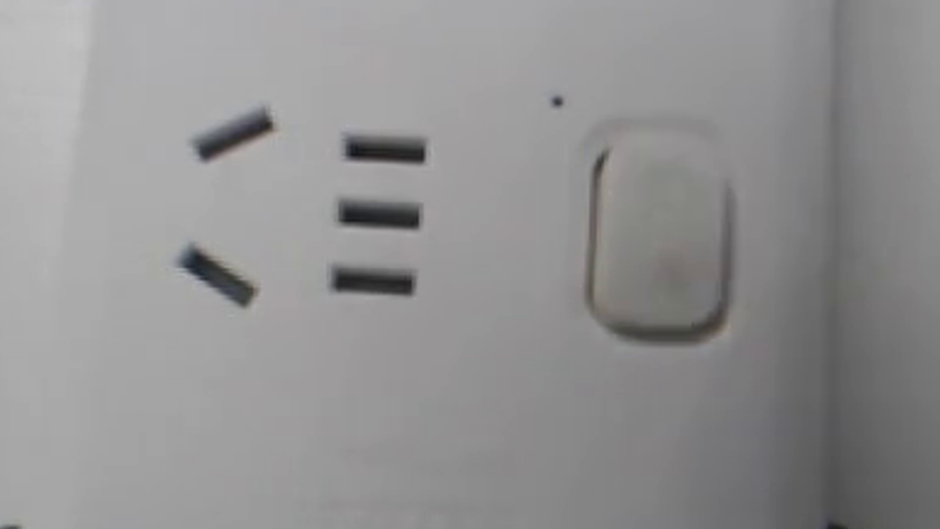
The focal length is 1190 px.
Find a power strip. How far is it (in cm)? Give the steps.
Position in the image: (432, 496)
Opposite edges: (61, 301), (823, 315)
Span in pixels = sqrt((823 - 61)**2 + (315 - 301)**2) = 762 px
True span ~ 6.8 cm
Depth = focal length * true span / span in pixels = 1190 * 6.8 / 762 = 10.6 cm
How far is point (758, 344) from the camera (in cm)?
10.3
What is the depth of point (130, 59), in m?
0.111
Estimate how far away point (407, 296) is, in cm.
10.5
